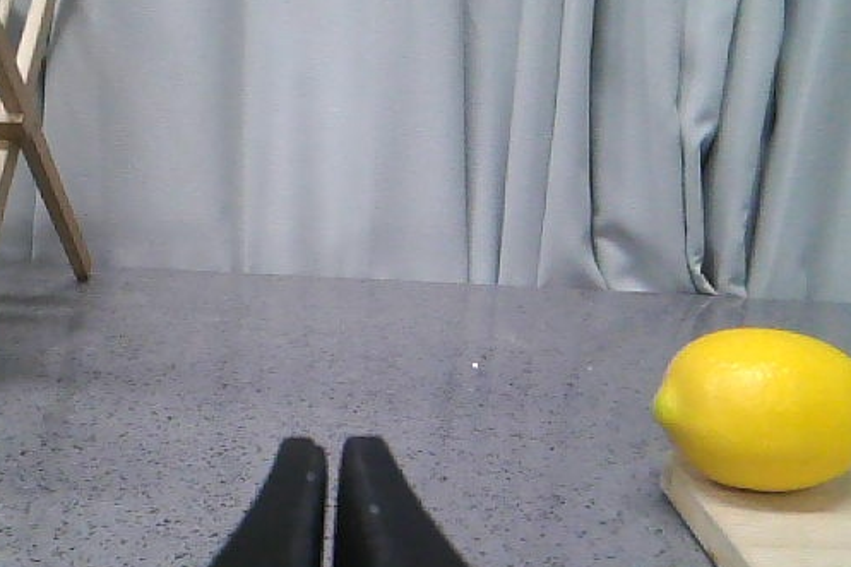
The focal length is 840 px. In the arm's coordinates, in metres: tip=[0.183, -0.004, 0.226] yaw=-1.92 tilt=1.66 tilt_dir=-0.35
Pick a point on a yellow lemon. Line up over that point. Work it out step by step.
Yellow lemon: pixel (769, 410)
Spot straight below the gripper: below the picture
Error right in the picture ≈ 0.168 m
Error up in the picture ≈ 0.185 m
Picture right, in the arm's axes = (cos(yaw), sin(yaw)) = (cos(-1.92), sin(-1.92)) = (-0.342, -0.940)
Picture up, in the arm's axes = (-sin(yaw), cos(yaw)) = (0.940, -0.342)
Move = error right * picture right + error up * picture up = 0.168 * (-0.342, -0.940) + 0.185 * (0.940, -0.342) = (0.116, -0.221) m
Target = tip + move = (0.183, -0.004) + (0.116, -0.221) = (0.299, -0.225) m
Distance to move = sqrt(0.116^2 + (-0.221)^2) = 0.250 m
Lined up before moving (within 0.02 m)? 0.250 >= 0.02, so no
